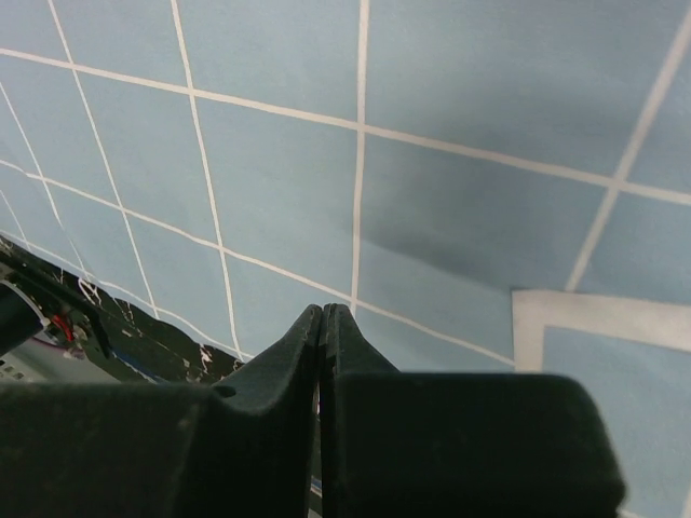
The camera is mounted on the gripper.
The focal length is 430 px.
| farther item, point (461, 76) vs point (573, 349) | point (573, 349) |
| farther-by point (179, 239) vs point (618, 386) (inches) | 4 |
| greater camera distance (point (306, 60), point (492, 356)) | point (492, 356) |
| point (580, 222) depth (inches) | 5 |
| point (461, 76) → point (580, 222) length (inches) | 2 |
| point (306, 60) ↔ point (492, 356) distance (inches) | 5 |
